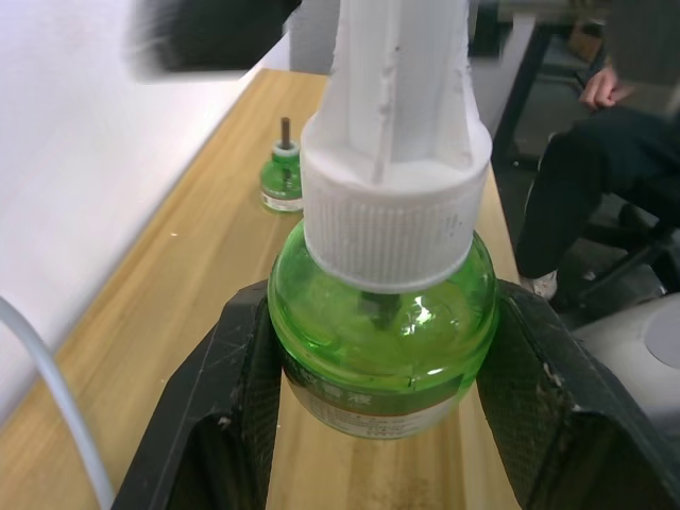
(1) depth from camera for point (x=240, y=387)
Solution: 6.1 cm
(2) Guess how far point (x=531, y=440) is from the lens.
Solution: 6.5 cm
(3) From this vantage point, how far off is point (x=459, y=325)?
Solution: 6.9 cm
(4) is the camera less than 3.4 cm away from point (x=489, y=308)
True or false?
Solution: False
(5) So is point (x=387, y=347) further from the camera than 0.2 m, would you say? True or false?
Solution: False
